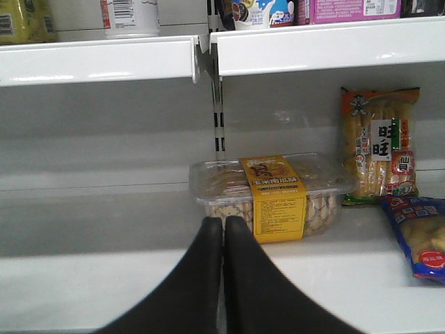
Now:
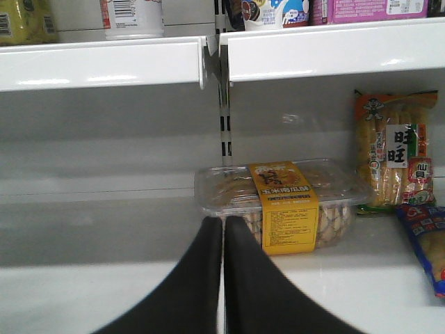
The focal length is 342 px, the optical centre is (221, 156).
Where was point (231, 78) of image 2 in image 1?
[220, 73]
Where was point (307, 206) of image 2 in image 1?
[295, 195]
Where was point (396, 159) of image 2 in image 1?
[380, 153]
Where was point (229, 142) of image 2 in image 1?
[223, 138]
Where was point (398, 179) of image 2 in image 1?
[383, 172]
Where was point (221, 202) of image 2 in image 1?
[214, 192]
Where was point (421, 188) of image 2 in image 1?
[404, 179]
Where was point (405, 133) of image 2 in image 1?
[388, 128]
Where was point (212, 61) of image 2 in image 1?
[205, 59]
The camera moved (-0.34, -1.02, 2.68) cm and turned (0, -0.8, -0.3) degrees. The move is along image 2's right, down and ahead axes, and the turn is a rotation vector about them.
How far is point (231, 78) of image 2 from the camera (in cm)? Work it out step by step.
Same point in image 1: (220, 73)
Lens distortion: small
Without the rotation = (220, 73) rotated by (0, 0.8, 0.3) degrees = (225, 73)
Disparity in x = 225 - 231 = -6 px, too small to triangulate
Depth by eye: about 22.5 cm
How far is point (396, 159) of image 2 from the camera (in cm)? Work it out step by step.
Same point in image 1: (380, 153)
Lens distortion: small
Without the rotation = (380, 153) rotated by (0, 0.8, 0.3) degrees = (386, 154)
Disparity in x = 386 - 396 = -10 px
Pixels from centre = 386 - 221 = 165 px
Depth = (focal length * move right - pixels from centre * move ahead) / disparity = (342 * (-0.34) - 165 * 2.68) / (-10) = (-116.28 - 442.2) / (-10) = -558.48 / (-10) = 55.8 cm
